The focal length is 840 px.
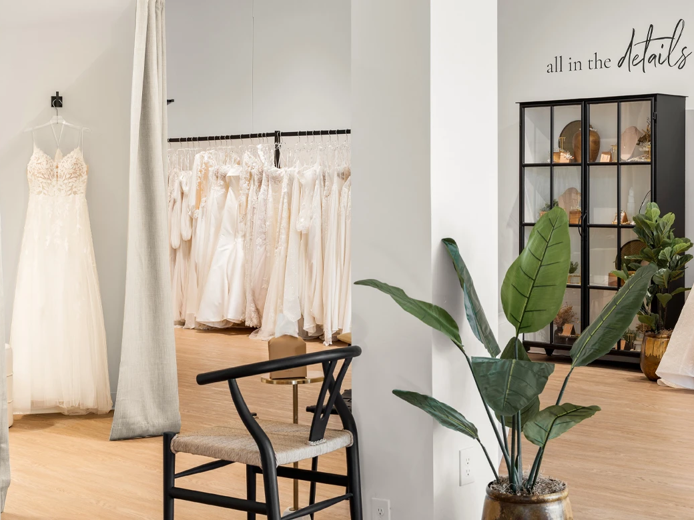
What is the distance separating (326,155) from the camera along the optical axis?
777cm

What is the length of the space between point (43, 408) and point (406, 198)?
314 cm

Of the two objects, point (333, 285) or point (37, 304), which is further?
point (333, 285)

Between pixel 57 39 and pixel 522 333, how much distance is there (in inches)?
148

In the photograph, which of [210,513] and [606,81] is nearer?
[210,513]

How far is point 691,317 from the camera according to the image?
19.3 feet

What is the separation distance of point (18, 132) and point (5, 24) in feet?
2.14

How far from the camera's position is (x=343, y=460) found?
13.2ft

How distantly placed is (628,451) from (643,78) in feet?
12.3

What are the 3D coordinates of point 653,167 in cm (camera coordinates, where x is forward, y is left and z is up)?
(627, -229, 69)

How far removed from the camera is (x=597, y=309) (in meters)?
6.61

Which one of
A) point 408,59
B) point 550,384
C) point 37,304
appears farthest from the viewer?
point 550,384

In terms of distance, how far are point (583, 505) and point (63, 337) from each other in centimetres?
305

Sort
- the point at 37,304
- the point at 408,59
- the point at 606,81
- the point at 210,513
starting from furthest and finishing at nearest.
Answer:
the point at 606,81 → the point at 37,304 → the point at 210,513 → the point at 408,59

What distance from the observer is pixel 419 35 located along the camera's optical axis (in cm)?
267

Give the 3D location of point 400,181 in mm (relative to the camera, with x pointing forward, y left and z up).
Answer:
(2726, -175, 255)

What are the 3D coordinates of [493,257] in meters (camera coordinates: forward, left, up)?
(2.94, -0.51, 0.01)

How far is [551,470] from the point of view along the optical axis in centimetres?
382

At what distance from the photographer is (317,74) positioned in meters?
8.15

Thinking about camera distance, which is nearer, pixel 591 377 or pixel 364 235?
pixel 364 235

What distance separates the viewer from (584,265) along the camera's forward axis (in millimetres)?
6611

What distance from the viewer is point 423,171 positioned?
2.67 metres

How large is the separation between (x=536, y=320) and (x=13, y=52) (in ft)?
12.7
